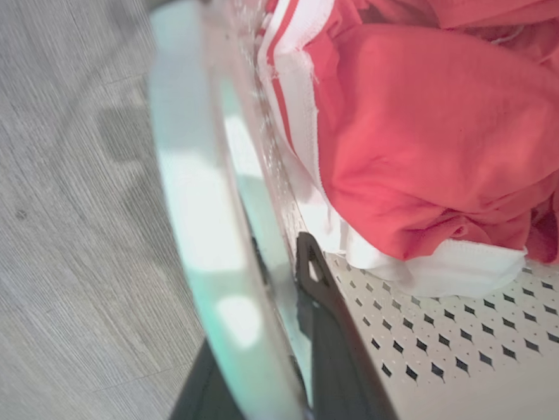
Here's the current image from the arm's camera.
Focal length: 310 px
| camera proximity the point at (456, 69) vs the basket wall at (522, 363) | the point at (456, 69) |
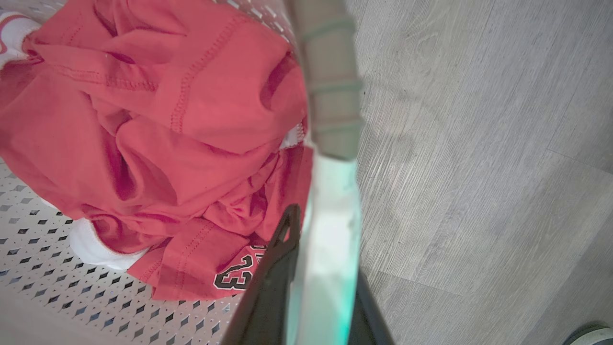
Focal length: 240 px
| camera proximity the point at (541, 137) vs the garment at (167, 120) | the garment at (167, 120) |
